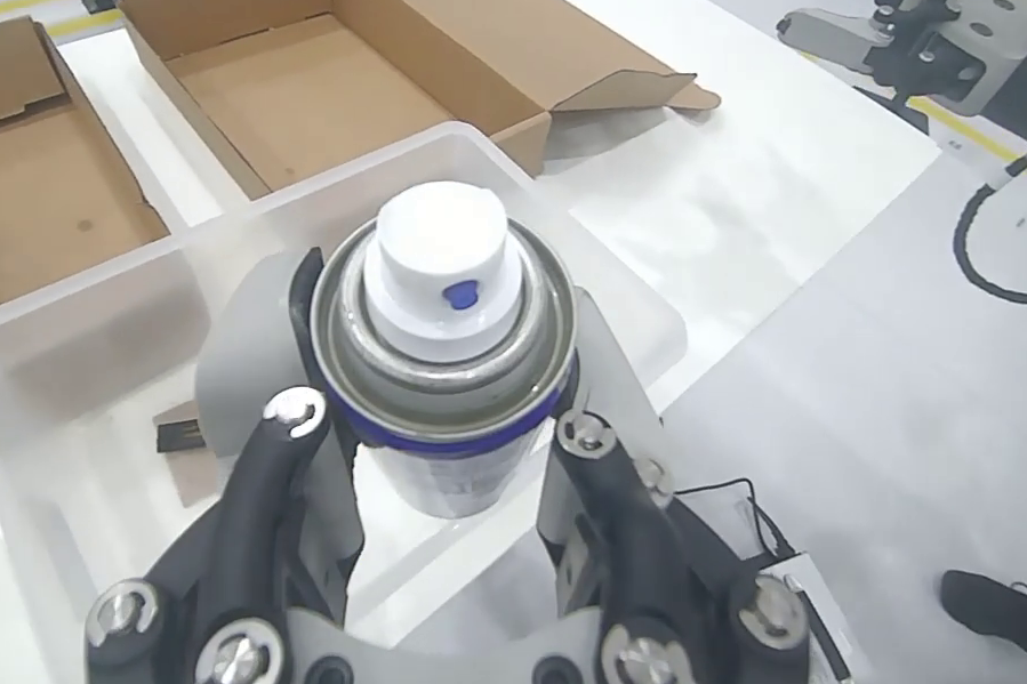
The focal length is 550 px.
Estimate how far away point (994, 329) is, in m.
1.407
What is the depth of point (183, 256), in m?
0.275
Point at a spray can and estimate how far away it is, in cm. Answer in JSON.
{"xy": [440, 312], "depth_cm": 8.9}
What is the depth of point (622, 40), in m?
0.614
